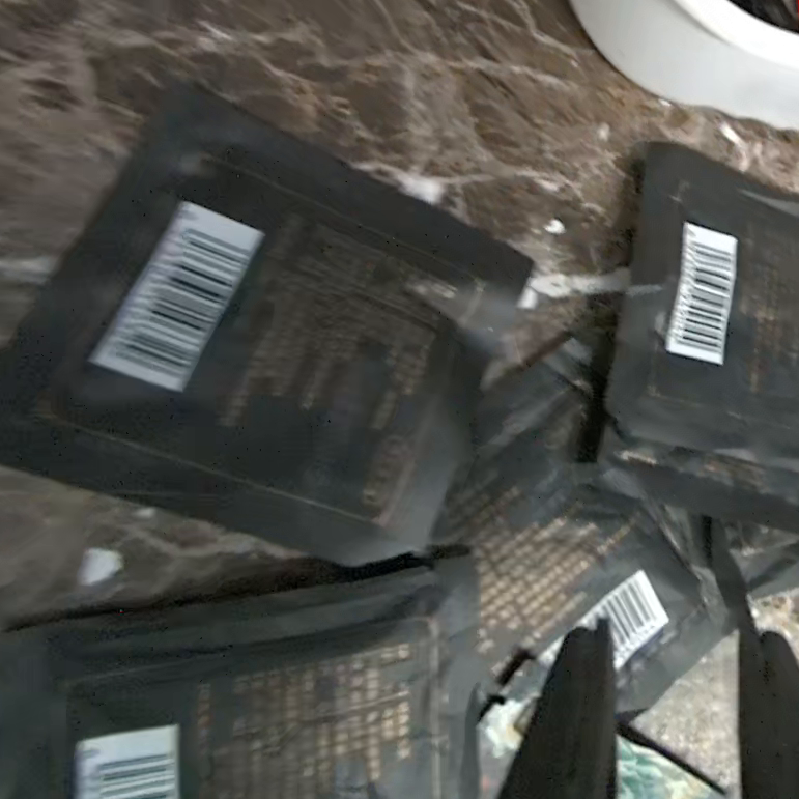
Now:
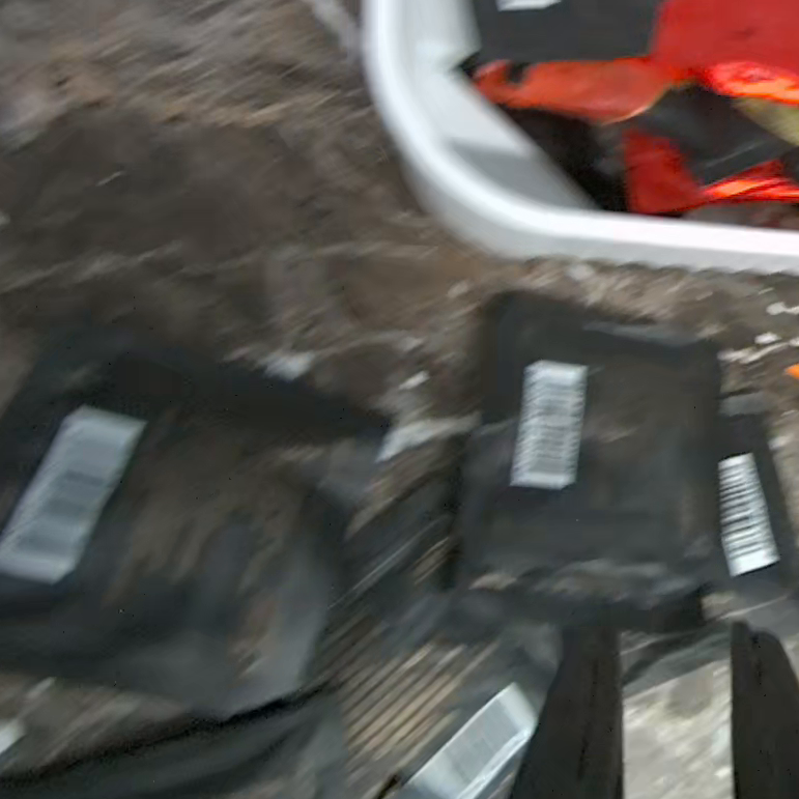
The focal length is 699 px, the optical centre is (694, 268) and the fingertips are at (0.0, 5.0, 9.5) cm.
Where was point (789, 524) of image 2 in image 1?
out of view
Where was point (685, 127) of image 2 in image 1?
out of view
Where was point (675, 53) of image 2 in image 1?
out of view
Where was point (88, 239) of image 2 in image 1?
[200, 8]
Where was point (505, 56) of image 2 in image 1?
out of view
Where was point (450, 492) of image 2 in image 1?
[594, 354]
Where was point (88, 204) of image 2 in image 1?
out of view
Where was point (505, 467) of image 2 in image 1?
[658, 332]
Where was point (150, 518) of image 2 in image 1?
[272, 339]
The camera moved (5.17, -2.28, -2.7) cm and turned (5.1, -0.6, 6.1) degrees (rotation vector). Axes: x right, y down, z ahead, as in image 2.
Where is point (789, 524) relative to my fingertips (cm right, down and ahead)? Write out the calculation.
Match in image 1: out of view, so can't triangulate
Depth ~ 25.0 cm
Right of the camera ~ 3.4 cm
Down from the camera ~ 8.6 cm
Offset = (right, down, depth) - fingertips = (3.4, 8.6, 25.0) - (0.0, 5.0, 9.5) = (3.4, 3.6, 15.5) cm
Between the fingers? no
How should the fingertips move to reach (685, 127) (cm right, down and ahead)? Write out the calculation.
Match in image 1: out of view, so can't triangulate
Depth ~ 24.2 cm
Right of the camera ~ -0.3 cm
Down from the camera ~ -4.6 cm
Offset = (right, down, depth) - fingertips = (-0.3, -4.6, 24.2) - (0.0, 5.0, 9.5) = (-0.3, -9.6, 14.7) cm
Between the fingers? no
